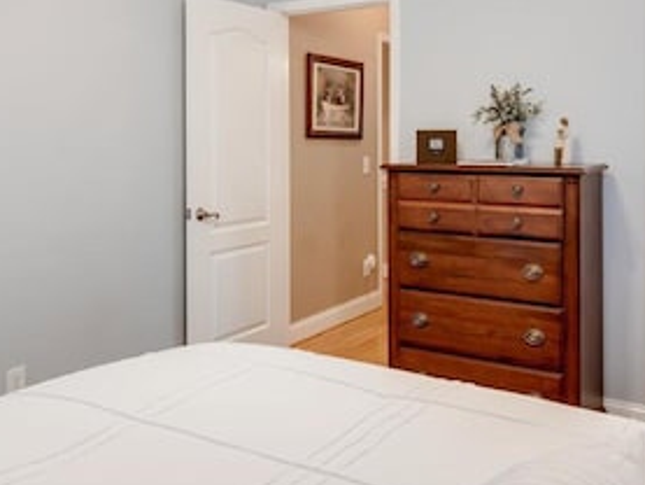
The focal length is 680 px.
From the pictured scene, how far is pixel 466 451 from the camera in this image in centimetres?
136

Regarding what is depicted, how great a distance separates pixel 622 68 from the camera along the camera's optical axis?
288 cm

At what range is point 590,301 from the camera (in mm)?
2866

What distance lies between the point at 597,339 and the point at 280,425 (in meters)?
1.98

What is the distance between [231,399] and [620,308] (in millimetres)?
2067

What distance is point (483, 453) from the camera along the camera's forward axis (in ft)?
4.42

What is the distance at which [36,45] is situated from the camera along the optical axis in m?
2.73

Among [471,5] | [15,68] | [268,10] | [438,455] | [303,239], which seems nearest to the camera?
[438,455]

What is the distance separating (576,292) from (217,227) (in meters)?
1.76

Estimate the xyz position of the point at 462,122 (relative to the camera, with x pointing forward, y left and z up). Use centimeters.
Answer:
(332, -69, 60)

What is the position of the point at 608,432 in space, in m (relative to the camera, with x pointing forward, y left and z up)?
(1.40, -0.57, -0.36)

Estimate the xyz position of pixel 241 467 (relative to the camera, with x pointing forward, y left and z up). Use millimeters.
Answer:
(1304, 143, -391)

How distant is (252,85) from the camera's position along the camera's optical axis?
3628 millimetres

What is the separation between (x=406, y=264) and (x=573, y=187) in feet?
2.59

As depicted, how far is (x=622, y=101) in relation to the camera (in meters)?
2.90

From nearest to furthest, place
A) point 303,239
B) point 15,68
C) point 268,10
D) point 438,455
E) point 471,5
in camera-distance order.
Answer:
point 438,455 → point 15,68 → point 471,5 → point 268,10 → point 303,239

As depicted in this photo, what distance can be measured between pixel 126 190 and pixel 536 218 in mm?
1830

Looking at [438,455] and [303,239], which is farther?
[303,239]

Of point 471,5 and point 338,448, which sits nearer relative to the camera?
point 338,448

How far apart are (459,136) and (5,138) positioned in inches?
79.9

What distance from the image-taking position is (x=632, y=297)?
3.00m

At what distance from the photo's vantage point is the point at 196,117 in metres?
3.37

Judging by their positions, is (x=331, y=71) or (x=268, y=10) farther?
(x=331, y=71)
